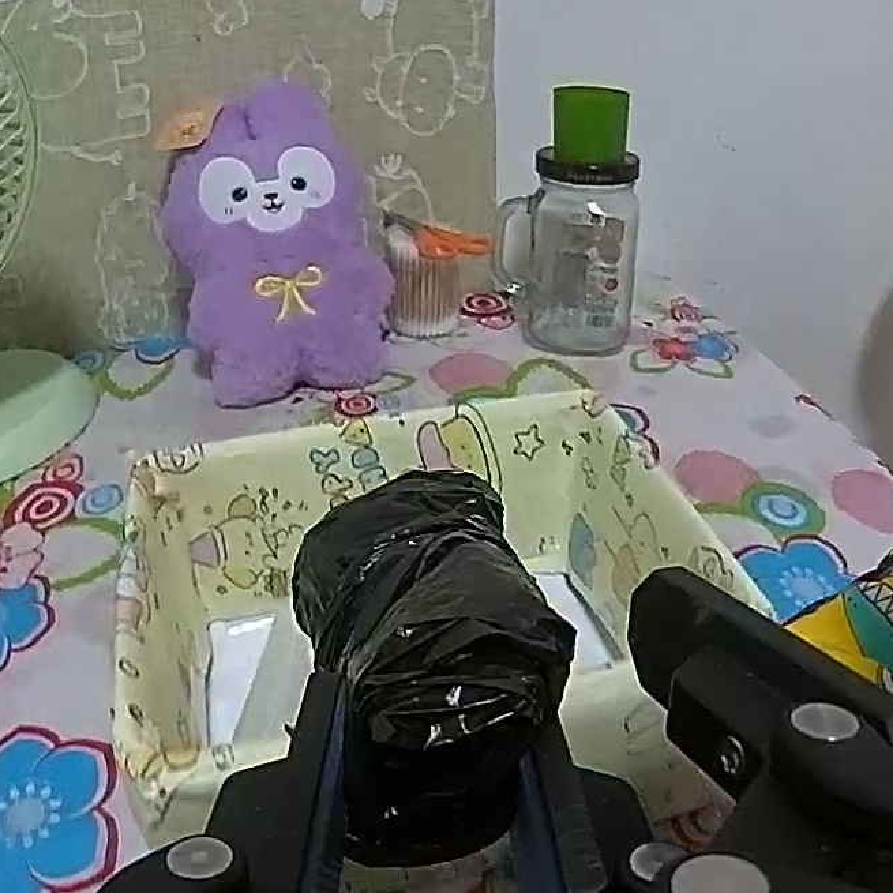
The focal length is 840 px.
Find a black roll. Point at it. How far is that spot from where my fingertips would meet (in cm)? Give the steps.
Where the fingertips would meet: at (416, 701), depth: about 13.1 cm
Black roll: at (431, 642), depth: about 10.6 cm
Forward = object depth - fingertip depth = 10.6 - 13.1 = -2.5 cm
Right of the fingertips: about 0.2 cm
Down from the fingertips: about -1.4 cm
Straight-line distance = sqrt(forward^2 + right^2 + down^2) = sqrt((-2.5)^2 + 0.2^2 + (-1.4)^2) = 2.9 cm
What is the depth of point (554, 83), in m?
0.612
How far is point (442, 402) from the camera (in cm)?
54.2
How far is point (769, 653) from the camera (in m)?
0.090
